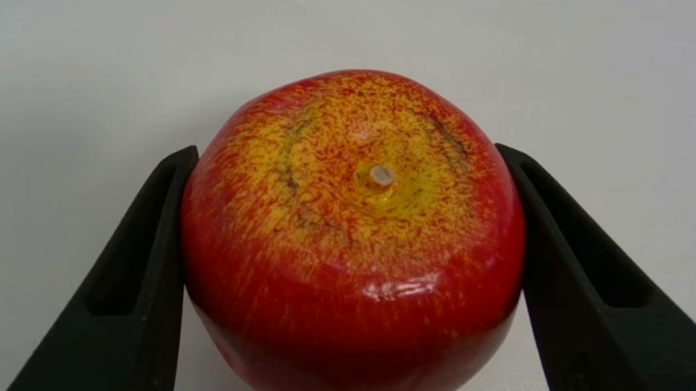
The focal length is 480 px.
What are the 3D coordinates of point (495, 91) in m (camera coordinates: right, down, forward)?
(0.056, -0.040, 0.187)

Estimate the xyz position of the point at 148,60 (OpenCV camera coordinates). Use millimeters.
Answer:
(-74, -50, 171)

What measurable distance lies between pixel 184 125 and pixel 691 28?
0.21 meters

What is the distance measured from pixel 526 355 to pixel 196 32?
0.16 meters

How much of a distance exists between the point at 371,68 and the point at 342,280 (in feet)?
0.41

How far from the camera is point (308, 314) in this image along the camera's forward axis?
74 millimetres

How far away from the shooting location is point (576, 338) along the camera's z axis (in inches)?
3.23

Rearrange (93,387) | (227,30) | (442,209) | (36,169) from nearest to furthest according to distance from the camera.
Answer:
(93,387) < (442,209) < (36,169) < (227,30)

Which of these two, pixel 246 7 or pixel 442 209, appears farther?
pixel 246 7

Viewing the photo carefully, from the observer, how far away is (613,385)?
0.07 m

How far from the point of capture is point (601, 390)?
76mm

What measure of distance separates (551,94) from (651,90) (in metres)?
0.04

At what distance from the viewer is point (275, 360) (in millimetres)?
78

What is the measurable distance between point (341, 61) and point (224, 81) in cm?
4.5

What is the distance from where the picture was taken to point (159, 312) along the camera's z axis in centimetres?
7.7

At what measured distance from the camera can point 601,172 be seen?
0.594ft

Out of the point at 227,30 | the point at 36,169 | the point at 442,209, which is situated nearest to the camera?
the point at 442,209

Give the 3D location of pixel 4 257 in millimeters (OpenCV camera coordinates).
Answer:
(-107, 19, 141)

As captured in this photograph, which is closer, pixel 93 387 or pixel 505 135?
pixel 93 387

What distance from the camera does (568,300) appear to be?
0.277 ft

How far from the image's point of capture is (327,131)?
8.7cm

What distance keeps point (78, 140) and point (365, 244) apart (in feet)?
0.42
